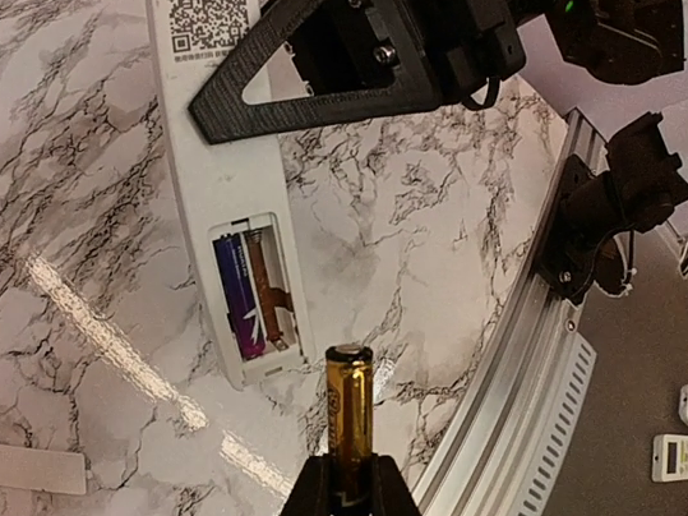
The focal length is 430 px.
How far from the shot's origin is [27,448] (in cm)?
17.8

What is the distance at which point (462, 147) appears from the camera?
39.5cm

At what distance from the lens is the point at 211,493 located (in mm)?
214

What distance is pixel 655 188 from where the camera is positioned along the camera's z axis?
0.298 metres

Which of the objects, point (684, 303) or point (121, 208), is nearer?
point (121, 208)

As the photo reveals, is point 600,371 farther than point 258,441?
Yes

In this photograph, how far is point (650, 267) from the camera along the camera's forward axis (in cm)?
47.4

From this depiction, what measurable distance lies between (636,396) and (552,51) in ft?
1.457

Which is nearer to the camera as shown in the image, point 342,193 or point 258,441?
point 258,441

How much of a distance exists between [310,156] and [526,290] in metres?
0.221

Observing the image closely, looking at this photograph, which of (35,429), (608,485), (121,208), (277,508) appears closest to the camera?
(35,429)

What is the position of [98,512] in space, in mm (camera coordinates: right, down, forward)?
(-136, 142, 184)

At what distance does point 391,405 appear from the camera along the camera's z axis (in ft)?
0.906

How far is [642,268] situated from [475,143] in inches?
11.45

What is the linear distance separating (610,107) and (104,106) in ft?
1.988

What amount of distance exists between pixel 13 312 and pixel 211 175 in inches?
7.12

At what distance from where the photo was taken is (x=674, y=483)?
366 mm

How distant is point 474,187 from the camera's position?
381 mm

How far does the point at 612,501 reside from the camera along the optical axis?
32.1cm

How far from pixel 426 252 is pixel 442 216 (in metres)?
0.039

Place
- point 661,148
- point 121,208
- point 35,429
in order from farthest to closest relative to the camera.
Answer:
point 661,148
point 121,208
point 35,429

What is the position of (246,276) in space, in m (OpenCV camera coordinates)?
(-0.033, 0.006, 0.143)

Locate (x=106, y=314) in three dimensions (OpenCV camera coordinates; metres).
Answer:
(-0.139, 0.034, 0.226)
